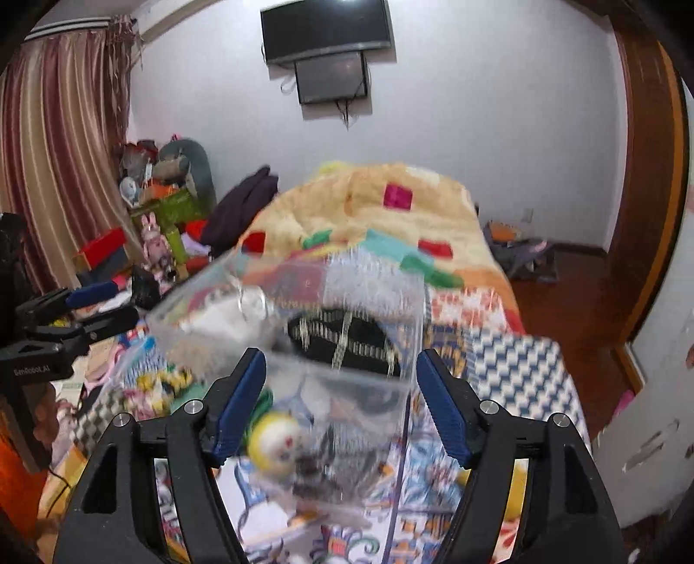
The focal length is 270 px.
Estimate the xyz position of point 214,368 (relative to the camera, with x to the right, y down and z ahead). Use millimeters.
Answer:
(-117, 75, 224)

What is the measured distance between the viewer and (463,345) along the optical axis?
28.6 centimetres

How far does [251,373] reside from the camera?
3.70 inches

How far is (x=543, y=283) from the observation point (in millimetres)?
1230

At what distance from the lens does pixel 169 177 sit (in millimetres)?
1501

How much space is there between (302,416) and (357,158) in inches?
61.75

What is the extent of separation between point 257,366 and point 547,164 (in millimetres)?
1944

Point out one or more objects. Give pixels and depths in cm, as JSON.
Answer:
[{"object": "yellow-white plush ball", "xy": [277, 443], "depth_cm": 15.7}]

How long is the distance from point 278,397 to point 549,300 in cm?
148.5

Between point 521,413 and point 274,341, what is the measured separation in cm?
26.6

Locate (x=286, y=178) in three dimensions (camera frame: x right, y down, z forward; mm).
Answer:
(-349, -724, 1644)

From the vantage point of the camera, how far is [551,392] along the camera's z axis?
0.685 feet

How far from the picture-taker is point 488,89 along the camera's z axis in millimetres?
1048

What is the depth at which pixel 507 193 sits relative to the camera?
140.2 cm

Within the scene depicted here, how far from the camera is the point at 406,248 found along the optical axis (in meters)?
0.560

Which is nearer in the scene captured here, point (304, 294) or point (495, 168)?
point (304, 294)

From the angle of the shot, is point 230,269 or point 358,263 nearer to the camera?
point 230,269

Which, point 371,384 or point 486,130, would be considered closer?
point 371,384
